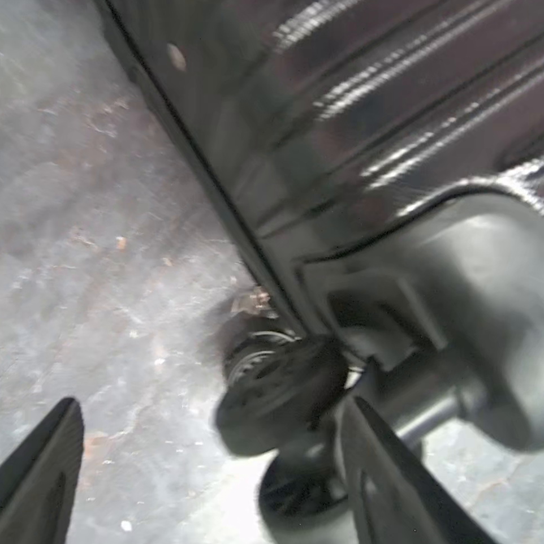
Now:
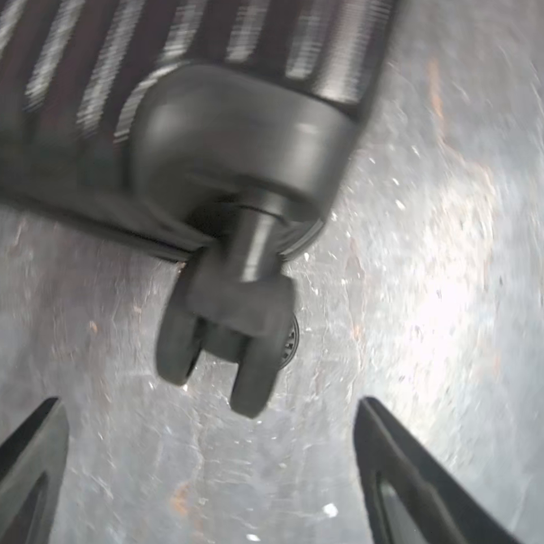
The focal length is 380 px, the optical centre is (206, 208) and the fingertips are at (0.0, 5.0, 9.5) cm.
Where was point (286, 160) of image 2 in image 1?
[534, 370]
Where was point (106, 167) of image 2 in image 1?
[352, 223]
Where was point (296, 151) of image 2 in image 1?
out of view
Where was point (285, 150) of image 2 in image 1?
[538, 358]
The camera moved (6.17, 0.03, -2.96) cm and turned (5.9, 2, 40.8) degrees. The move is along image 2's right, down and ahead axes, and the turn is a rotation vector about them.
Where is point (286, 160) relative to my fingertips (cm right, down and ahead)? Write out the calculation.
Match in image 1: (534, 370)
Lens distortion: small
Corrected for the turn = (534, 370) rotated by (-5.9, -2, -40.8) degrees = (555, 158)
Disparity in x = 555 - 286 = 269 px
Pixels from centre = 555 - 206 = 349 px
Depth = (focal length × move right - pixels from centre × move ahead) / disparity = (380 × 6.17 - 349 × (-2.96)) / 269 = (2344.6 - (-1033.04)) / 269 = 3377.64 / 269 = 12.6 cm
Right of the camera = (x - centre x) × depth / focal length = (286 - 206) × 12.6 / 380 = 2.7 cm
Down from the camera = (y - centre y) × depth / focal length = (160 - 208) × 12.6 / 380 = -1.6 cm
Offset = (right, down, depth) - fingertips = (2.7, -1.6, 12.6) - (0.0, 5.0, 9.5) = (2.7, -6.6, 3.1) cm
Would closing now pinch that exact spot? no
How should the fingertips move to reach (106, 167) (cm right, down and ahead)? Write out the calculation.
Match in image 1: (352, 223)
Lens distortion: small
Corrected for the turn = (352, 223) rotated by (-5.9, -2, -40.8) degrees = (325, 165)
Disparity in x = 325 - 106 = 219 px
Pixels from centre = 325 - 206 = 119 px
Depth = (focal length × move right - pixels from centre × move ahead) / disparity = (380 × 6.17 - 119 × (-2.96)) / 219 = (2344.6 - (-352.24)) / 219 = 2696.84 / 219 = 12.3 cm
Right of the camera = (x - centre x) × depth / focal length = (106 - 206) × 12.3 / 380 = -3.2 cm
Down from the camera = (y - centre y) × depth / focal length = (167 - 208) × 12.3 / 380 = -1.3 cm
Offset = (right, down, depth) - fingertips = (-3.2, -1.3, 12.3) - (0.0, 5.0, 9.5) = (-3.2, -6.3, 2.8) cm
Would closing now pinch that exact spot? no
